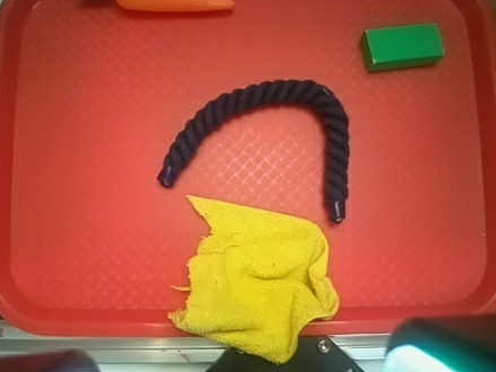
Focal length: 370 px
The green block near (403, 47) has a width of three centimetres.
The actual distance between the green block near (403, 47) and the red tray near (1, 193) is close to thirty-four centimetres.
